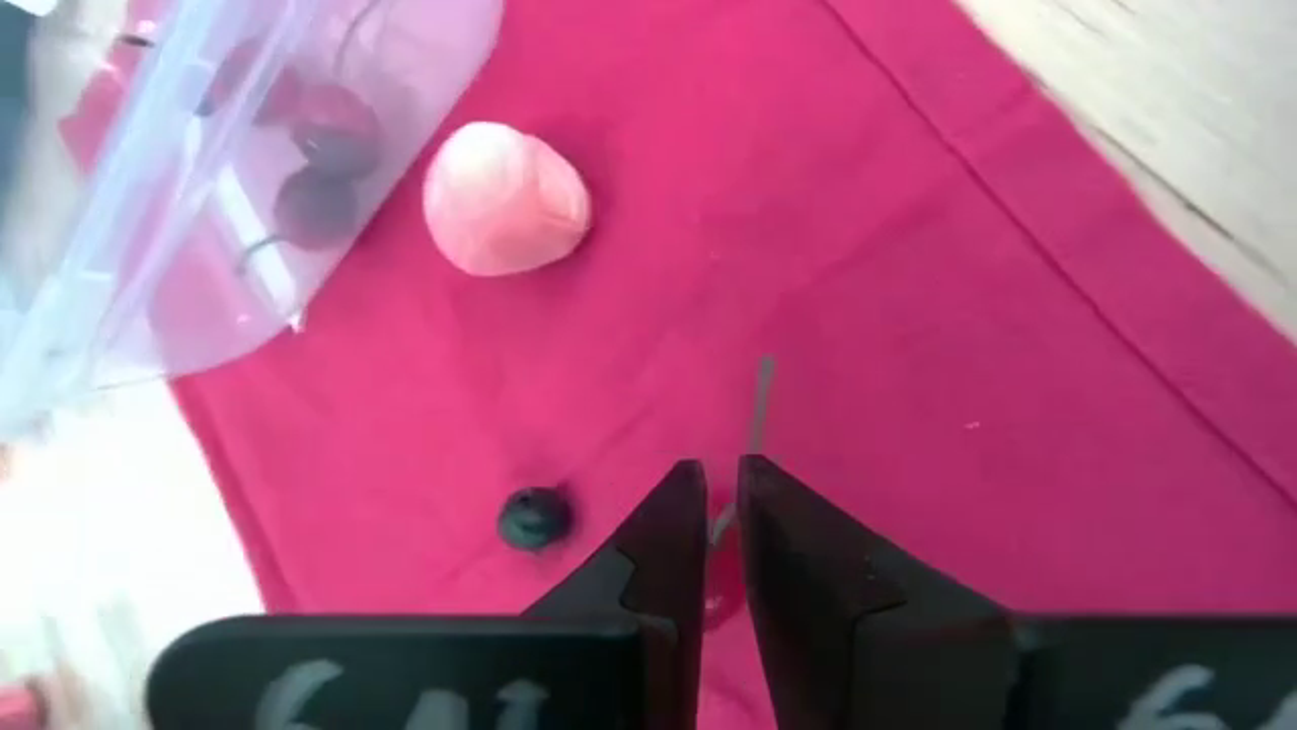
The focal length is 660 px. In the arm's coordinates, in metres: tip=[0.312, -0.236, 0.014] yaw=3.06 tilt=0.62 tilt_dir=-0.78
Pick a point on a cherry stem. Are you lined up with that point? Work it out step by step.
Cherry stem: at (760, 408)
Spot straight below the gripper: (754, 474)
Error right in the picture: about 0.002 m
Error up in the picture: about 0.012 m
Picture right, in the arm's axes = (cos(yaw), sin(yaw)) = (cos(3.06), sin(3.06)) = (-0.997, 0.082)
Picture up, in the arm's axes = (-sin(yaw), cos(yaw)) = (-0.082, -0.997)
Move = error right * picture right + error up * picture up = 0.002 * (-0.997, 0.082) + 0.012 * (-0.082, -0.997) = (-0.003, -0.012) m
Goal = tip + move = (0.312, -0.236) + (-0.003, -0.012) = (0.309, -0.248) m
Length of the move = sqrt((-0.003)^2 + (-0.012)^2) = 0.012 m
Lined up (within 0.02 m)? 0.012 < 0.02, so yes
